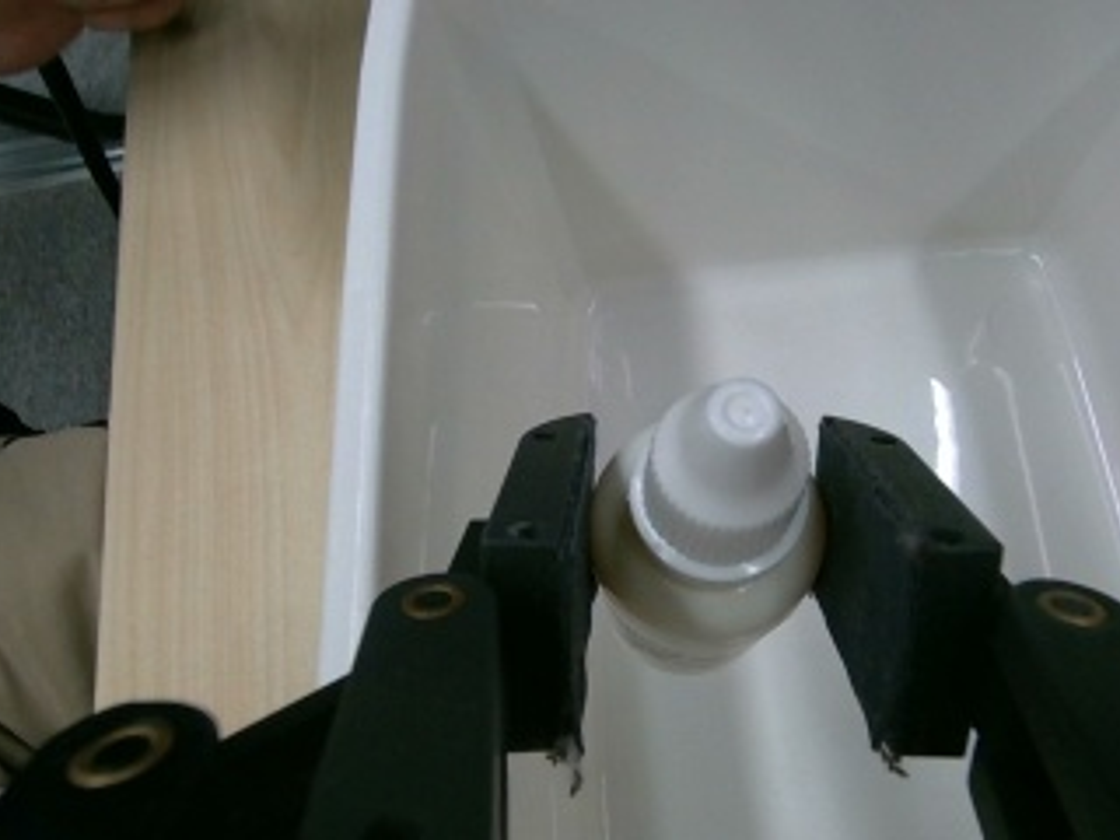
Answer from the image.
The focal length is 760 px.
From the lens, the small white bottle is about 8 cm away.
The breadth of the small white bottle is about 3 cm.
